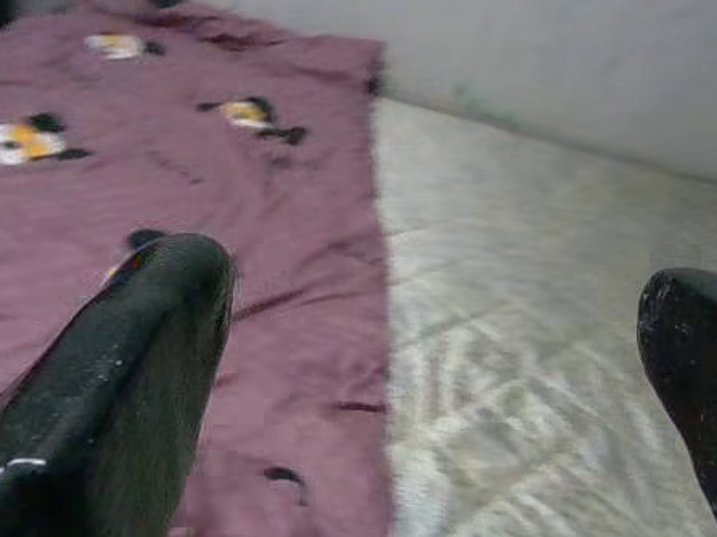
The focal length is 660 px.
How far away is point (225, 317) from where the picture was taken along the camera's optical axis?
10.1cm

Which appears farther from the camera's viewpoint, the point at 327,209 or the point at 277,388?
the point at 327,209

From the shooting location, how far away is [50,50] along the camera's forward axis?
111.0cm

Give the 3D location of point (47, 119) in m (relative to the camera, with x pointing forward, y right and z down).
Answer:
(0.921, -0.434, -0.208)

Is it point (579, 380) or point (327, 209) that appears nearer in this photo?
point (579, 380)

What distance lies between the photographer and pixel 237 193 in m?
0.88

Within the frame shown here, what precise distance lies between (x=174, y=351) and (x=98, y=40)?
1.28m

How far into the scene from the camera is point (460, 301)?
0.82 m

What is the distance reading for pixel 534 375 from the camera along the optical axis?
0.73 metres

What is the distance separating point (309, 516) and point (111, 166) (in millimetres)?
571

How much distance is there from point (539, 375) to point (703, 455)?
676 mm

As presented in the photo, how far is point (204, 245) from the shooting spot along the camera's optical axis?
3.72 inches

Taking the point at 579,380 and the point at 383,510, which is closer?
the point at 383,510

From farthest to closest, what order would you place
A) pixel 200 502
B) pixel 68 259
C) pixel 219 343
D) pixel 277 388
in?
1. pixel 68 259
2. pixel 277 388
3. pixel 200 502
4. pixel 219 343

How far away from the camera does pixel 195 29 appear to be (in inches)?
52.51

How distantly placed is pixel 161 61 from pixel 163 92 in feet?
0.47

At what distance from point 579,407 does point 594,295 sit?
265mm

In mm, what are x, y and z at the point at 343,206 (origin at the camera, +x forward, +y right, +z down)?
(906, -20, -86)

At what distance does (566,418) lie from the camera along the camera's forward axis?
68.3cm

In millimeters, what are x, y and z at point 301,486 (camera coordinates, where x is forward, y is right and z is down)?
(506, -43, 167)

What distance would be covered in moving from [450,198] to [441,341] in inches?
15.54

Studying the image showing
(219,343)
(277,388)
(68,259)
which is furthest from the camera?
(68,259)

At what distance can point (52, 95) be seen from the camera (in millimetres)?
982
